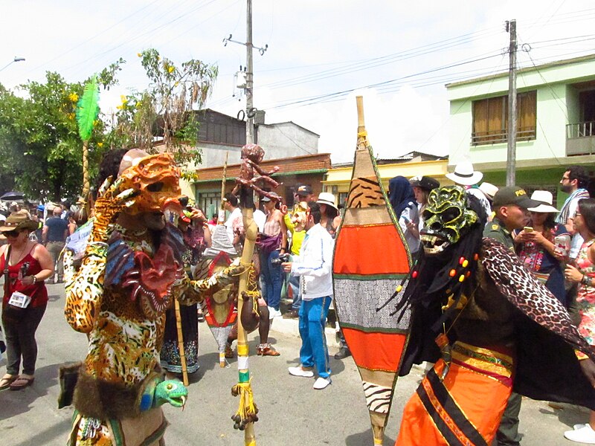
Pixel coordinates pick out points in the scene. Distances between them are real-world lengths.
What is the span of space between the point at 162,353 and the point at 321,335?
1.82 metres

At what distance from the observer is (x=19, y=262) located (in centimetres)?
533

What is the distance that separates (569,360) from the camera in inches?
104

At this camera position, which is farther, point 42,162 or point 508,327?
point 42,162

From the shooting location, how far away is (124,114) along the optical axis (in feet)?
36.3

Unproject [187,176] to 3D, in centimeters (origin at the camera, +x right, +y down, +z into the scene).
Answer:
(-272, -114, 1232)

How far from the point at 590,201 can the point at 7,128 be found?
44.4 ft

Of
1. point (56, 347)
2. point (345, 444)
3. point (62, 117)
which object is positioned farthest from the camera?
point (62, 117)

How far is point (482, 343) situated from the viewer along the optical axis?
2611 millimetres

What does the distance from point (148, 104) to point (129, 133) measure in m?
0.93

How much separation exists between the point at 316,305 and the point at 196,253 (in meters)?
1.55

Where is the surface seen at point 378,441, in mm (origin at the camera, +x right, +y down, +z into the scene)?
(570, 1528, 3502)

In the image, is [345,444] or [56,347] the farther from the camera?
[56,347]

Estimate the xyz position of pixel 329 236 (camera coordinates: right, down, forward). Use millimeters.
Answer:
(352, 142, 5445)

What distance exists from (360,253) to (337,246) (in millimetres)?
244

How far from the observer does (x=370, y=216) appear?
362cm

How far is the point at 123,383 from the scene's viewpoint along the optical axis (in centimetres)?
234

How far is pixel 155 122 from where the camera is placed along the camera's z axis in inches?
482

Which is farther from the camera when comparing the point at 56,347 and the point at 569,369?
the point at 56,347

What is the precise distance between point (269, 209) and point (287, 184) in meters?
14.6

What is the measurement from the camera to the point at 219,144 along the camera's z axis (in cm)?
3042

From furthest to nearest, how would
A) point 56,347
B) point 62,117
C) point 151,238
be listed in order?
1. point 62,117
2. point 56,347
3. point 151,238

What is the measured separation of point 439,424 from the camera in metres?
2.54
